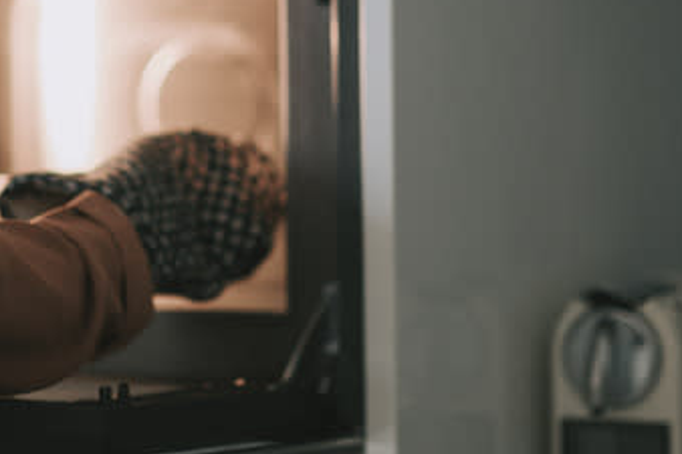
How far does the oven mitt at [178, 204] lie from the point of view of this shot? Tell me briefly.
The distance from the camera to the oven mitt at [178, 204] is 1662 mm.
